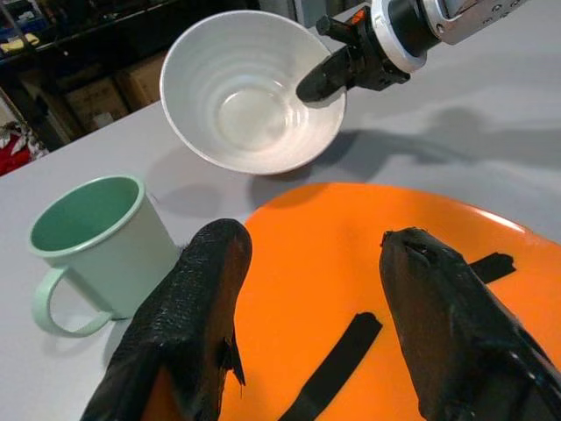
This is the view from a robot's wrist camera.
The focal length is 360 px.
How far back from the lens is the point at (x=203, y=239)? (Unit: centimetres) 7.9 centimetres
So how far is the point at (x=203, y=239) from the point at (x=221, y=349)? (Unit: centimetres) 2.3 centimetres
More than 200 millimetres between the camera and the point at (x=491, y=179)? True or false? True
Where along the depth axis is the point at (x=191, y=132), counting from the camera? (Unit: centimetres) 31.0 centimetres
